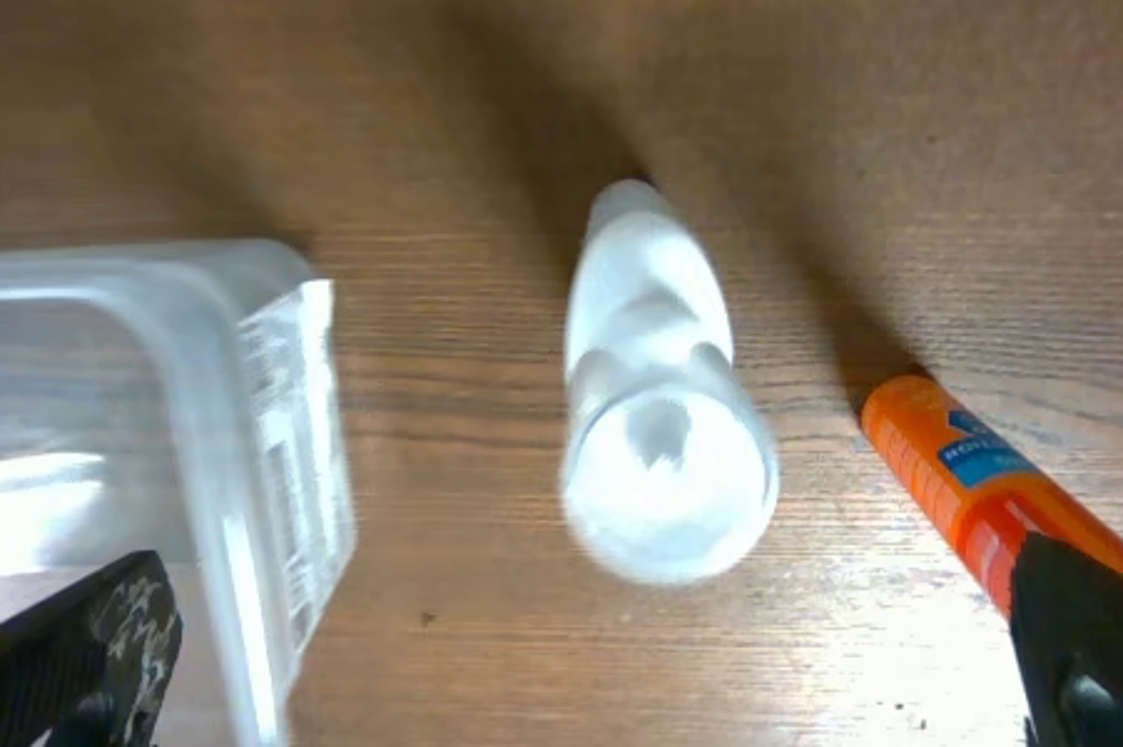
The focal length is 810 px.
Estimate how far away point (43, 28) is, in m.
0.239
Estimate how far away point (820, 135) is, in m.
0.234
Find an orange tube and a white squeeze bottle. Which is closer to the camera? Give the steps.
Orange tube: at (984, 494), depth: about 18.0 cm
White squeeze bottle: at (671, 464), depth: about 13.2 cm
Compare the depths: 13.2 < 18.0
Answer: white squeeze bottle
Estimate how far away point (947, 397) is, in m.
0.231
